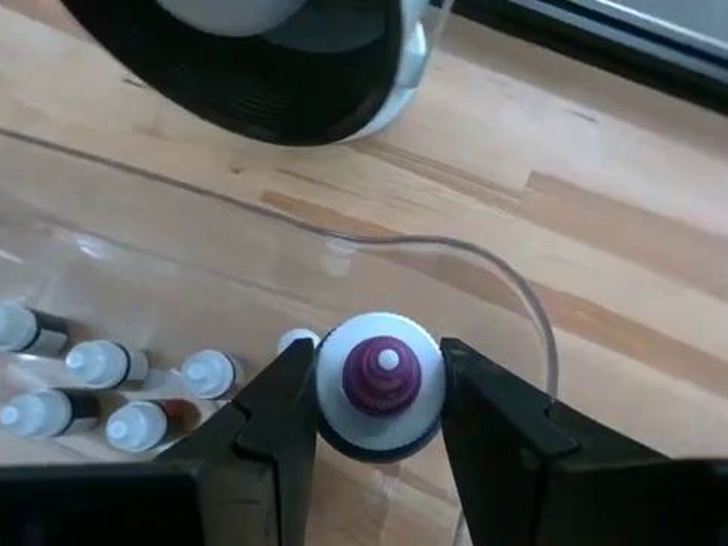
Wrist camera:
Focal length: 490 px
Distance of the tray @ 507,288 from the lens, in inches? Just the number.
9.3
Distance of the spot at pixel 619,79 from the lens, in inches? Just the number.
10.6
Distance of the spot at pixel 460,448 from the lens, in inches? Just the number.
3.4
Distance of the spot at pixel 486,58 from the lens, in inches? Just the number.
10.5
Distance of the spot at pixel 493,310 from the lens, in inches? Just the number.
9.2
Distance of the spot at pixel 464,288 from the lens, in inches? Just the number.
9.2
